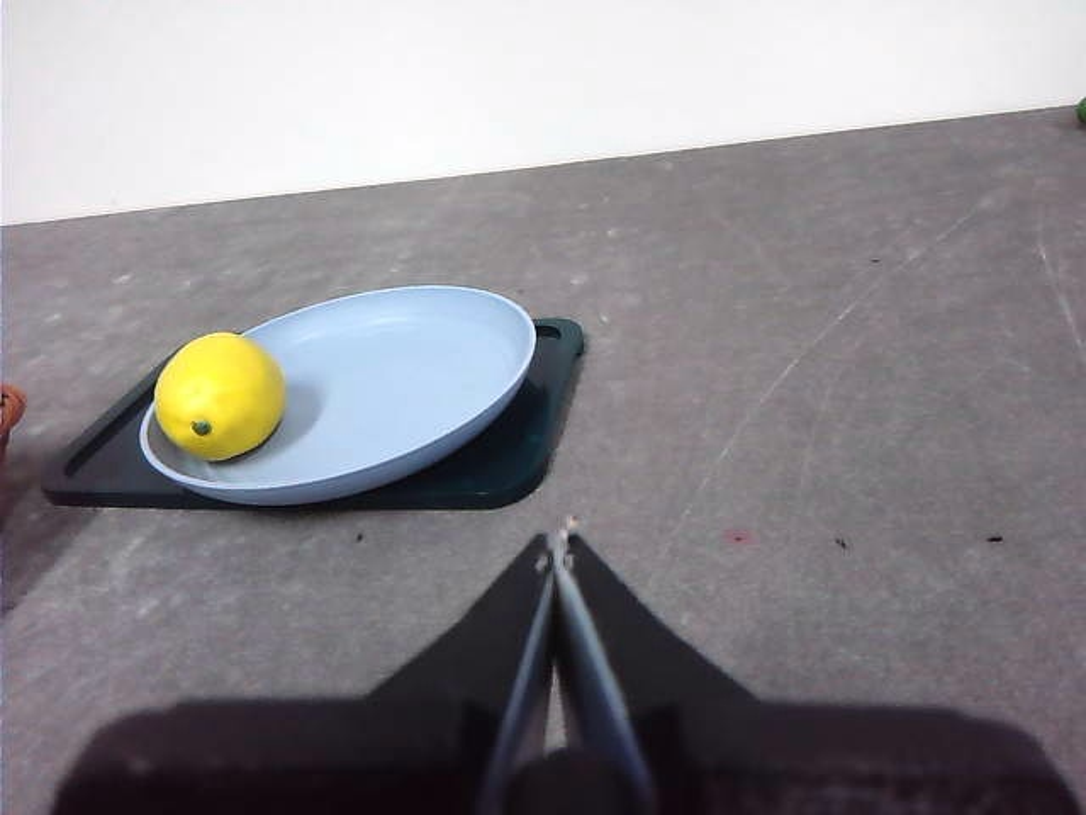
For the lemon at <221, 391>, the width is 6.0 cm.
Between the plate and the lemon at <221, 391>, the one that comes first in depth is the lemon.
